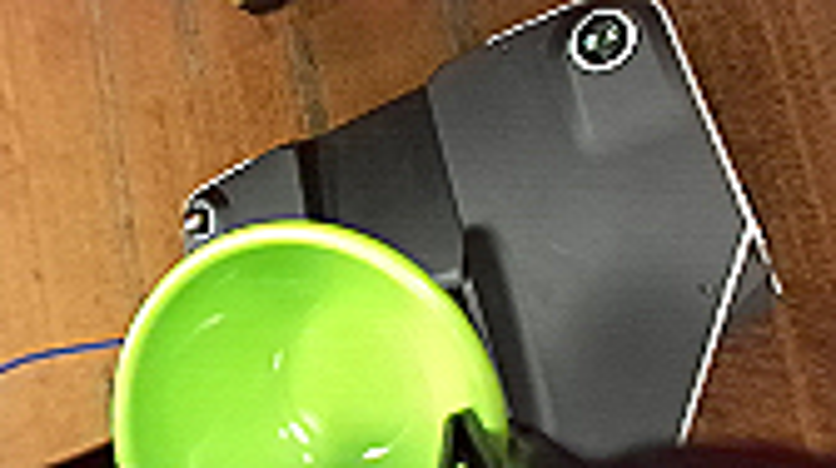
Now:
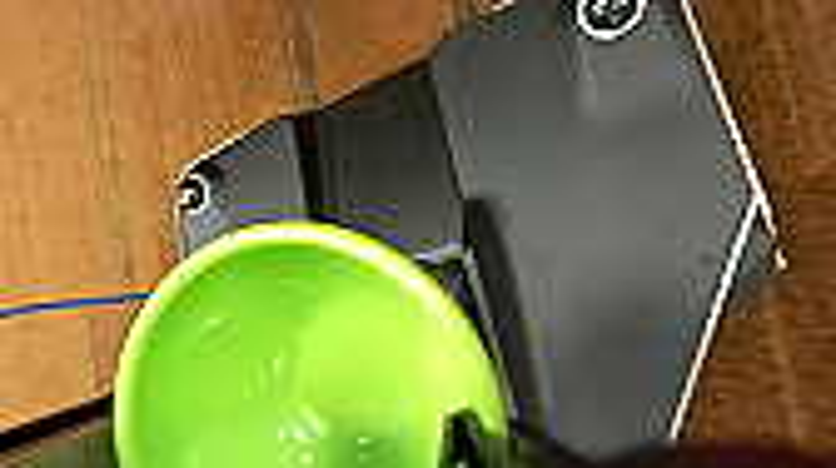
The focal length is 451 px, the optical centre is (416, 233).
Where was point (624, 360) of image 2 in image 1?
[623, 388]
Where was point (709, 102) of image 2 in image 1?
[699, 131]
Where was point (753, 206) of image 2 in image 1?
[748, 235]
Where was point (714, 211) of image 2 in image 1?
[708, 241]
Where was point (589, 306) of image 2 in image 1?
[588, 333]
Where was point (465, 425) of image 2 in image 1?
on the gripper
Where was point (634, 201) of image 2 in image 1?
[630, 230]
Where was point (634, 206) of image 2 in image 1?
[630, 235]
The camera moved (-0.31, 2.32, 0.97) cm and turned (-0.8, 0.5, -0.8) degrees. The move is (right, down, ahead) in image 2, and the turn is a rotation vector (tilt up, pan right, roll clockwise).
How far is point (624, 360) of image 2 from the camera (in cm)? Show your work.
Match in image 1: (623, 388)
Lens distortion: small
With the camera's turn undone = (623, 388) rotated by (0.8, -0.5, 0.8) degrees = (615, 383)
Parallax in y = 383 - 360 = 23 px
Pixels from centre = 383 - 233 = 150 px
Depth = (focal length · move down - pixels from centre · move ahead) / parallax = (451 · 2.32 - 150 · 0.97) / 23 = (1046.32 - 145.5) / 23 = 900.82 / 23 = 39.2 cm
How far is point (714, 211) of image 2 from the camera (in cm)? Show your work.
Match in image 1: (708, 241)
Lens distortion: small
With the camera's turn undone = (708, 241) rotated by (0.8, -0.5, 0.8) degrees = (702, 239)
Parallax in y = 239 - 211 = 28 px
Pixels from centre = 239 - 233 = 6 px
Depth = (focal length · move down - pixels from centre · move ahead) / parallax = (451 · 2.32 - 6 · 0.97) / 28 = (1046.32 - 5.82) / 28 = 1040.5 / 28 = 37.2 cm
